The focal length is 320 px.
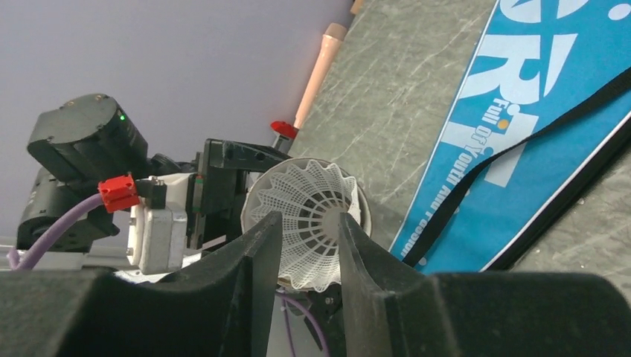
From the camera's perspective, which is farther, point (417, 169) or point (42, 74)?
point (42, 74)

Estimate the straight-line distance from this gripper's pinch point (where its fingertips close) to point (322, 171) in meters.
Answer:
0.04

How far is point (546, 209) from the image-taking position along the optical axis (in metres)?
0.31

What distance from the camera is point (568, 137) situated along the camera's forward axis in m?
0.31

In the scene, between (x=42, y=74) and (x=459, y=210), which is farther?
(x=42, y=74)

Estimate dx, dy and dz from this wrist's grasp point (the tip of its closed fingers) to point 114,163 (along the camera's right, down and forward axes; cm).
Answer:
(-16.1, -3.0, 10.9)

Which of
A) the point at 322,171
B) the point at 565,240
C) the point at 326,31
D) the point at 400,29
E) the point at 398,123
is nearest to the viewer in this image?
the point at 322,171

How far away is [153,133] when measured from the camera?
632 mm

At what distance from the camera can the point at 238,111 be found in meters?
0.69

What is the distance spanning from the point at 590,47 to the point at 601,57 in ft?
0.05

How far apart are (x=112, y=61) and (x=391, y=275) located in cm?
64.0

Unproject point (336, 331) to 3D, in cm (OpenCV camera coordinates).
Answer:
(2.4, 24.0, 50.0)

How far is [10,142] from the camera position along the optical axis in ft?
1.74

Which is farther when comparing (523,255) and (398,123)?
(398,123)

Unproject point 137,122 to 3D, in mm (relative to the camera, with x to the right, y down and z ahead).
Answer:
(-349, -104, 609)

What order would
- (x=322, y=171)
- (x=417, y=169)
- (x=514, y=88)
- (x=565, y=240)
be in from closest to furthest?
(x=322, y=171) → (x=565, y=240) → (x=514, y=88) → (x=417, y=169)

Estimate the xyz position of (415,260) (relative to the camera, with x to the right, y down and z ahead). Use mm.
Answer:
(117, 104, 399)

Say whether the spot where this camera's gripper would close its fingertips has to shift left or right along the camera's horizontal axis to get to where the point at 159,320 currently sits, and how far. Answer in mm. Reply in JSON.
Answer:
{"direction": "left", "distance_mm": 17}

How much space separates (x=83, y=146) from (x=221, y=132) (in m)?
0.46

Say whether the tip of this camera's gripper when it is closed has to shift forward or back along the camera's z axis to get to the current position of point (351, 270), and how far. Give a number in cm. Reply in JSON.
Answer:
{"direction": "back", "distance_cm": 6.4}

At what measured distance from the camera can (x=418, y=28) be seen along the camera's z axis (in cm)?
51.3

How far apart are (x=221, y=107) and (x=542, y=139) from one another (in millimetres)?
562

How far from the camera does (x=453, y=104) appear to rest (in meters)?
0.42

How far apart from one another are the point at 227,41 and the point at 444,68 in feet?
1.32

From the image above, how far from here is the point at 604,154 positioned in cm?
28.9

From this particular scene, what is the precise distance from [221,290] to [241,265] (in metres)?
0.02

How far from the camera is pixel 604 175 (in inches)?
11.60
